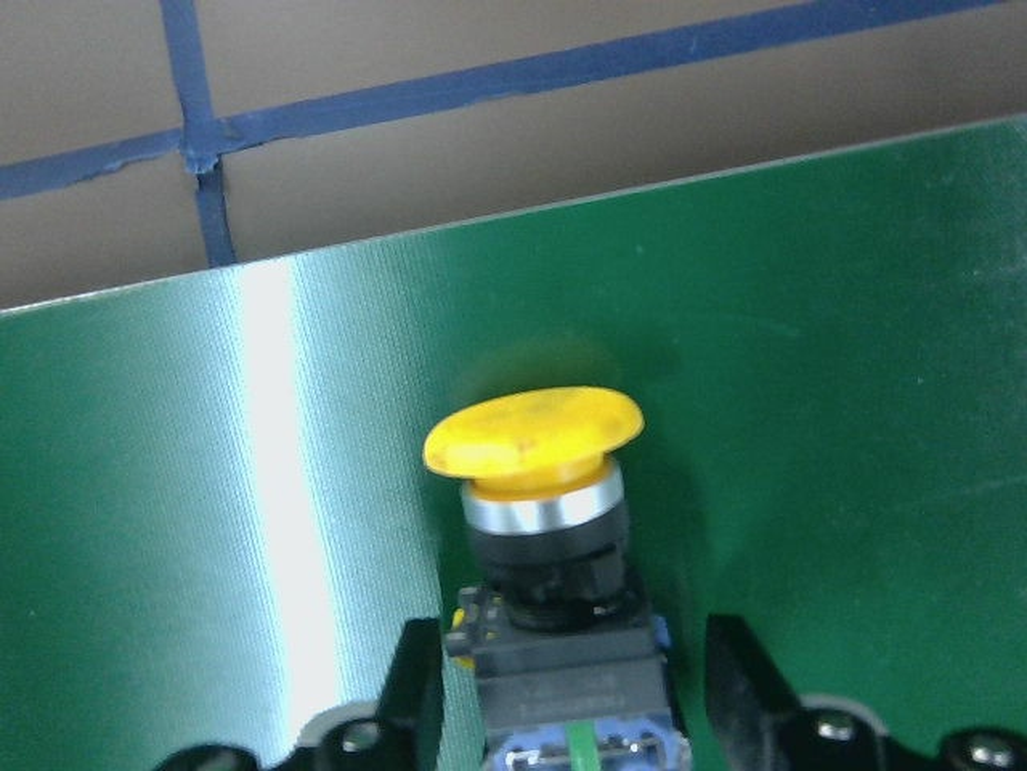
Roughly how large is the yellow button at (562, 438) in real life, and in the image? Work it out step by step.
Real size ~ 4.2 cm
Endpoints: (426, 460), (641, 427)
Size in pixels = sqrt((641 - 426)**2 + (460 - 427)**2) = 218 px
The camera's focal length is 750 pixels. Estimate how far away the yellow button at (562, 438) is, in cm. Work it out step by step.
Distance = focal length * real size / size in pixels = 750 * 4.2 / 218 = 14.4 cm
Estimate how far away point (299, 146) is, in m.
0.218
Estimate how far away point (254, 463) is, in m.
0.157
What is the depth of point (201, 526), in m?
0.160
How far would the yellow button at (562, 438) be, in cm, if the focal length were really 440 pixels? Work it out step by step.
Distance = focal length * real size / size in pixels = 440 * 4.2 / 218 = 8.5 cm
